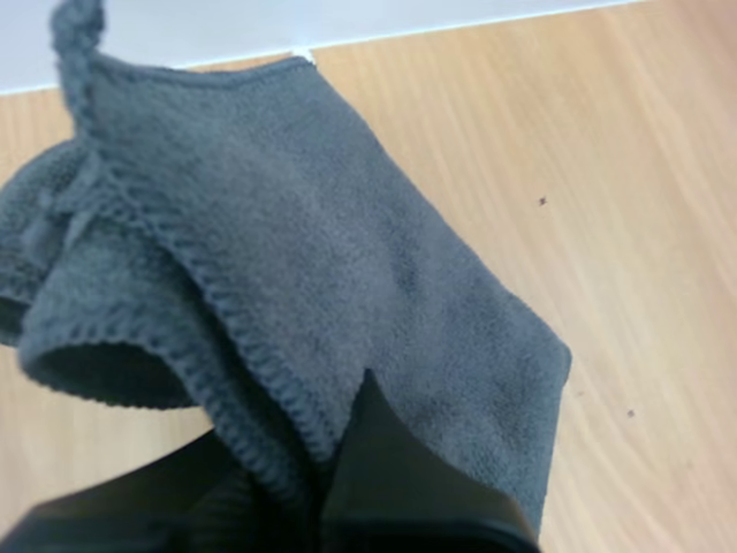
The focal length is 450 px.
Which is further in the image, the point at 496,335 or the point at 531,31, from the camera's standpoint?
the point at 531,31

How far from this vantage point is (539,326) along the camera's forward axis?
0.214 metres

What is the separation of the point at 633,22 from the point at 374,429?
30.2 centimetres

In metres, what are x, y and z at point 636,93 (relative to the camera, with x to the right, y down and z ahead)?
(0.151, -0.105, 0.258)

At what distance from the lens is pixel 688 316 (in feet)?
0.776

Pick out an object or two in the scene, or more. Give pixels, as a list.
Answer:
- grey towel (346,266)

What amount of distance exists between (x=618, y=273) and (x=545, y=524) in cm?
13.0

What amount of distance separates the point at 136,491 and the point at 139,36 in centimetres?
21.5

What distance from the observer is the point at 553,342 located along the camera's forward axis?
214 mm

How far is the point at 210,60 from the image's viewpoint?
0.225 metres

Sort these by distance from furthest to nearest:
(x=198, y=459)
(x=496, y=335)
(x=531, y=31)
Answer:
(x=531, y=31)
(x=496, y=335)
(x=198, y=459)

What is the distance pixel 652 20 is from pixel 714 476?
0.854 ft

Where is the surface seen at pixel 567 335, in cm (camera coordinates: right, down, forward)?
(9.5, 3.1, 22.4)

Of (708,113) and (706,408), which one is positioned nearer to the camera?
(706,408)

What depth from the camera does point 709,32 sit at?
276mm

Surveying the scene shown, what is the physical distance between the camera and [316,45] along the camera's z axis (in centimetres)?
23.1

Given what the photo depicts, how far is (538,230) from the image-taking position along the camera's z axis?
0.231m

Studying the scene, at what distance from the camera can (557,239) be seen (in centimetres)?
23.3
